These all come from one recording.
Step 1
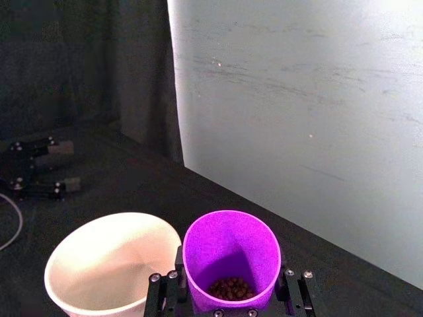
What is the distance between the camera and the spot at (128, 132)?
The spot at (128, 132) sits about 931 mm away.
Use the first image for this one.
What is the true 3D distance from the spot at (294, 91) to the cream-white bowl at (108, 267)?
~578 mm
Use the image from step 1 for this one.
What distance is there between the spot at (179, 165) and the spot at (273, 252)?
About 467 mm, straight-line.
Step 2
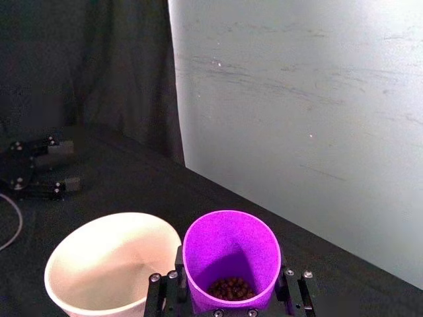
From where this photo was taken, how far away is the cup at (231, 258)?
Somewhere near 168 mm.
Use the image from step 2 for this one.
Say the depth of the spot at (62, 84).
779 mm or so.
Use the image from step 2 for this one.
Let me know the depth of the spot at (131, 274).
I'd estimate 326 mm.
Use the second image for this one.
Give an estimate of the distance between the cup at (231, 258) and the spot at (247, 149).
685 mm
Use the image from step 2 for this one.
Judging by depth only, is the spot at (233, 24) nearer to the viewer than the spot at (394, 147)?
No.
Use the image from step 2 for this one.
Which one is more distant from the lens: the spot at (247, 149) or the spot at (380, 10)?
The spot at (247, 149) is further away.
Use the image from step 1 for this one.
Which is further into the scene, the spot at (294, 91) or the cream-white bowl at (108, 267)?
Farther: the spot at (294, 91)
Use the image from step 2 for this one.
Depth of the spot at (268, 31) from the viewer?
It's roughly 669 mm from the lens.
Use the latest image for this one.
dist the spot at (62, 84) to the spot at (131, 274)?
That's roughly 681 mm.
